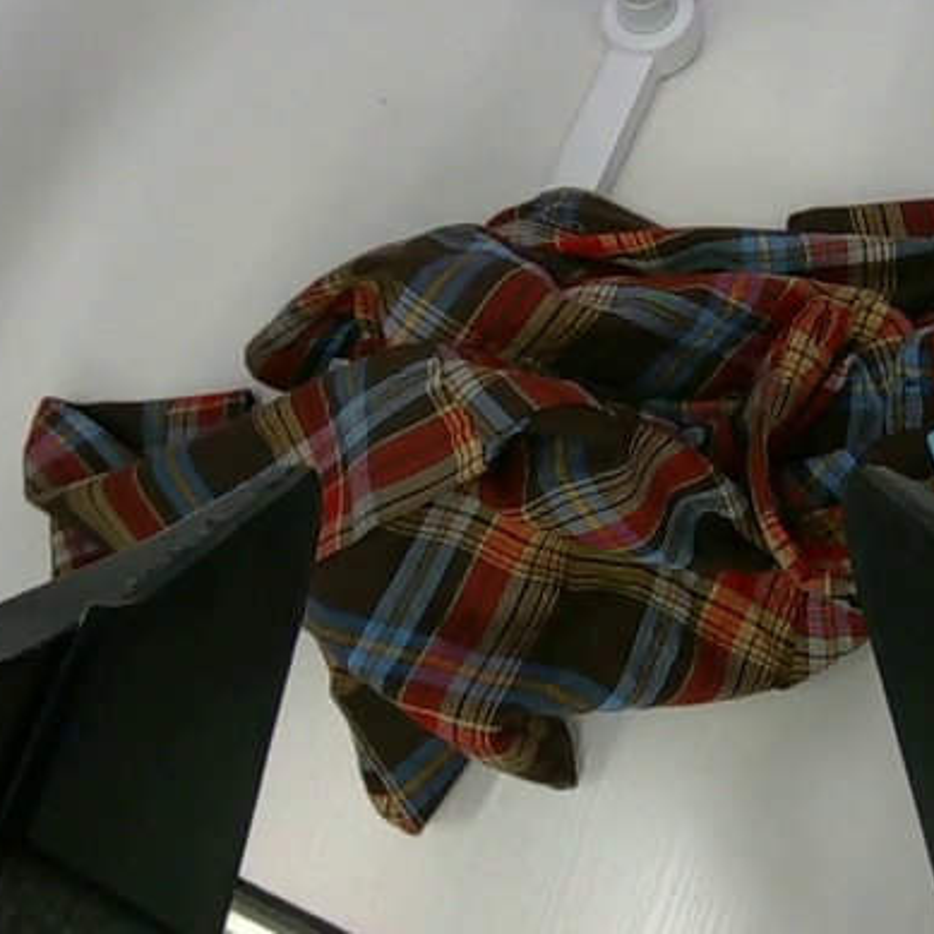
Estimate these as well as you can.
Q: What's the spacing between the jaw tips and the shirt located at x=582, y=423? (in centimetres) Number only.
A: 21.0
